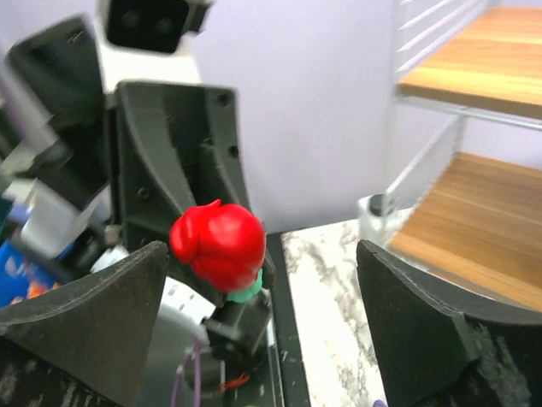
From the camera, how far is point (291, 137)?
604mm

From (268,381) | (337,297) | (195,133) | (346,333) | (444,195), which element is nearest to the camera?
(195,133)

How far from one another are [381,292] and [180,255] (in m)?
0.073

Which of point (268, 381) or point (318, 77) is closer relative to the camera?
point (268, 381)

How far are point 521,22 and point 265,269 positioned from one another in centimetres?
29.5

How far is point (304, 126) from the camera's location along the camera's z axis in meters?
0.594

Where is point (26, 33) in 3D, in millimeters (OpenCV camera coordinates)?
(-349, -243, 479)

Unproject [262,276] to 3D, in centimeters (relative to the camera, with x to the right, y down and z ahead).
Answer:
(-0.4, 3.6, 16.7)

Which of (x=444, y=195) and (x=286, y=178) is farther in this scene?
(x=286, y=178)

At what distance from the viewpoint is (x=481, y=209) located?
34.5 centimetres

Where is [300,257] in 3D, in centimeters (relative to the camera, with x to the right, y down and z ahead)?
(5.8, 10.6, 65.8)

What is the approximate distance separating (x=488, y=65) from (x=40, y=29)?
560mm

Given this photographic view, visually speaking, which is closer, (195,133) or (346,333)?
(195,133)

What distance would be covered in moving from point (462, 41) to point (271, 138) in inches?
14.64

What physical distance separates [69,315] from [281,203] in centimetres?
62.3

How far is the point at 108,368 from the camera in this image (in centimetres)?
9.6

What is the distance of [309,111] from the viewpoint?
57.7cm

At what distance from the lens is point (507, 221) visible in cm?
32.8

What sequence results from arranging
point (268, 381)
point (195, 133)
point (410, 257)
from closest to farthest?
1. point (195, 133)
2. point (410, 257)
3. point (268, 381)

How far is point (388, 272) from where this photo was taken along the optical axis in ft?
0.347

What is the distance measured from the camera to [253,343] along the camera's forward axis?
42.3 cm

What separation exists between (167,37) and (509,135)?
2.307ft

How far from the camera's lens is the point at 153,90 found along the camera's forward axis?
17.9cm
